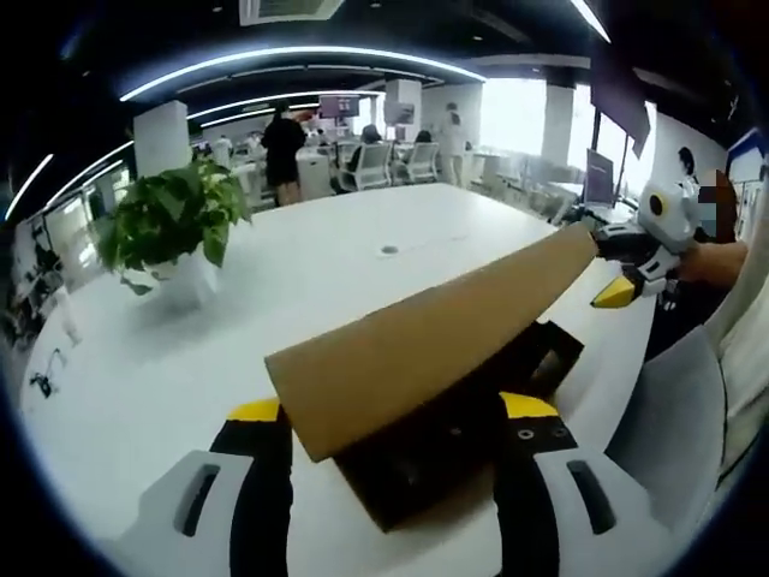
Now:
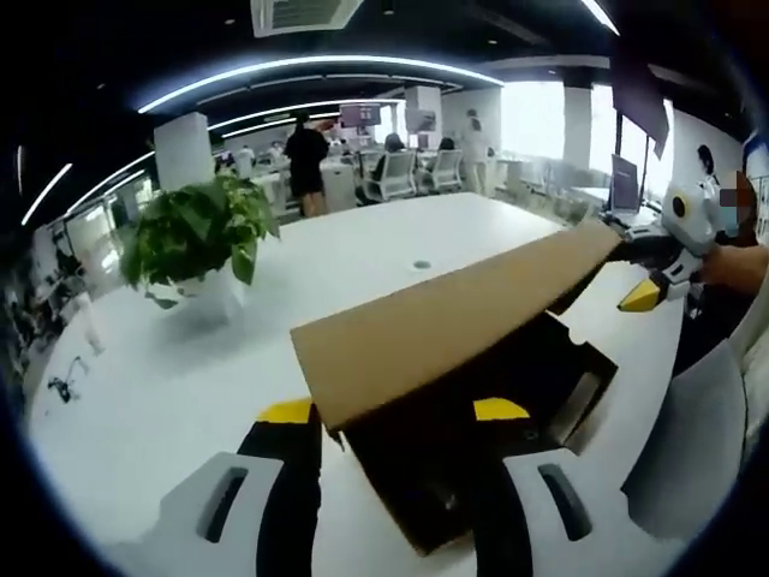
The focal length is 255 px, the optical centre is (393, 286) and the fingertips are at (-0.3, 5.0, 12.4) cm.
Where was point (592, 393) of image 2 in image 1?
[559, 372]
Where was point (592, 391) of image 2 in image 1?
[560, 371]
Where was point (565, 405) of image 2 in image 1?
[530, 381]
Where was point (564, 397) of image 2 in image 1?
[529, 375]
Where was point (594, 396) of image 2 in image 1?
[560, 375]
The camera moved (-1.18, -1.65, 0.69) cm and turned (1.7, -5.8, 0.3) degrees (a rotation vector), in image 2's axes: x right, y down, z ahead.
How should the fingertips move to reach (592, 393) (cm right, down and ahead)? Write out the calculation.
Same point in image 1: (559, 372)
Lens distortion: too large to triangulate
Estimated depth ≈ 20.8 cm
Right of the camera ≈ 23.2 cm
Down from the camera ≈ 12.4 cm
From the fingertips = (right, down, depth) − fingertips = (23.2, 12.4, 20.8) − (-0.3, 5.0, 12.4) = (23.5, 7.4, 8.4) cm
Between the fingers? no
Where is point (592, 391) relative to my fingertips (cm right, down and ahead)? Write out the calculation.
Same point in image 1: (560, 371)
Lens distortion: too large to triangulate
Estimated depth ≈ 21.1 cm
Right of the camera ≈ 23.4 cm
Down from the camera ≈ 12.3 cm
From the fingertips = (right, down, depth) − fingertips = (23.4, 12.3, 21.1) − (-0.3, 5.0, 12.4) = (23.7, 7.3, 8.7) cm
Between the fingers? no
